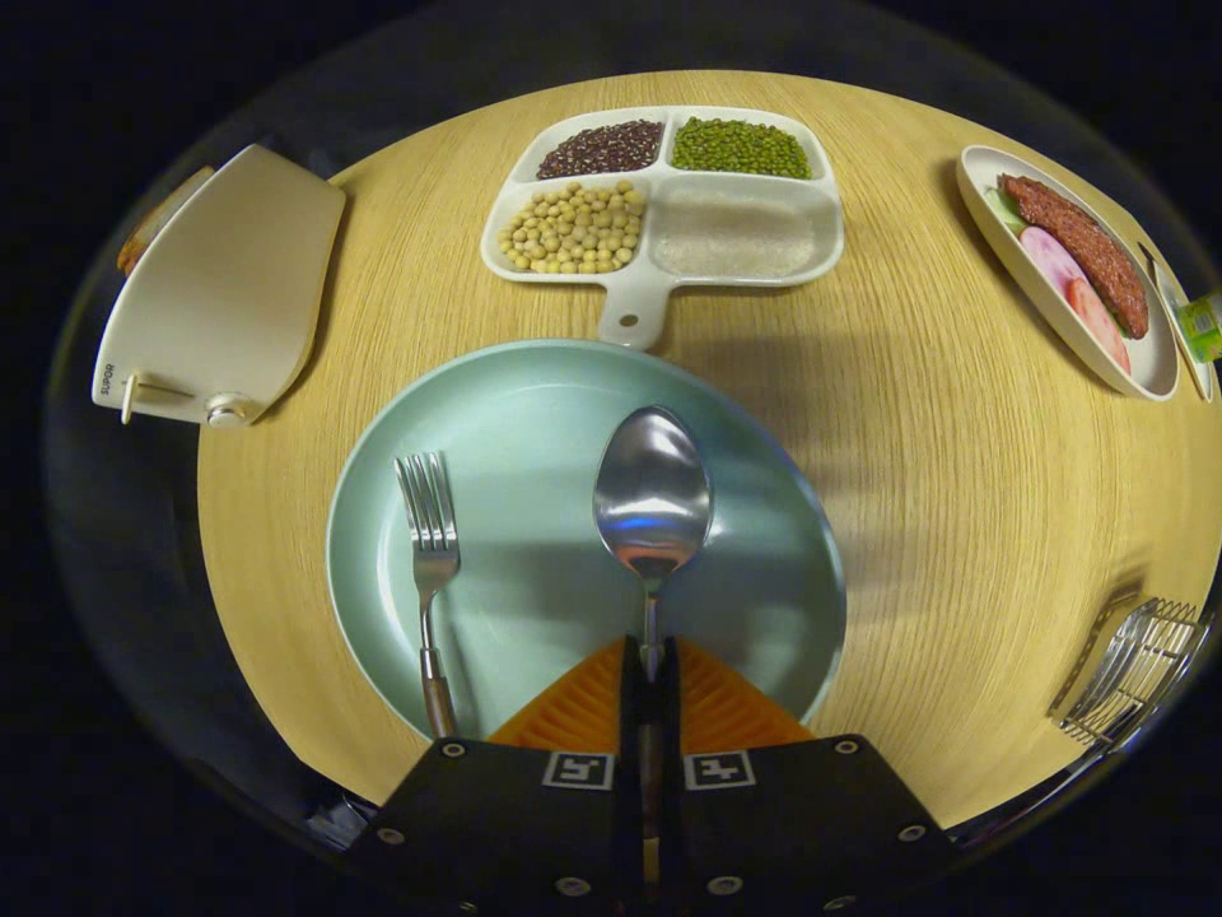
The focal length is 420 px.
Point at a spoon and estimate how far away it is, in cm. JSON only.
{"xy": [649, 501], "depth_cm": 13.8}
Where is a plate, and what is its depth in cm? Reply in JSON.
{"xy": [514, 409], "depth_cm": 15.6}
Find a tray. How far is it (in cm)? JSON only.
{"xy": [684, 192], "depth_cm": 14.7}
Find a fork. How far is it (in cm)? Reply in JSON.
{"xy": [423, 482], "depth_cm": 16.0}
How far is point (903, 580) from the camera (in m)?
0.145
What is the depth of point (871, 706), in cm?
14.4
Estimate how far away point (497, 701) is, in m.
0.159
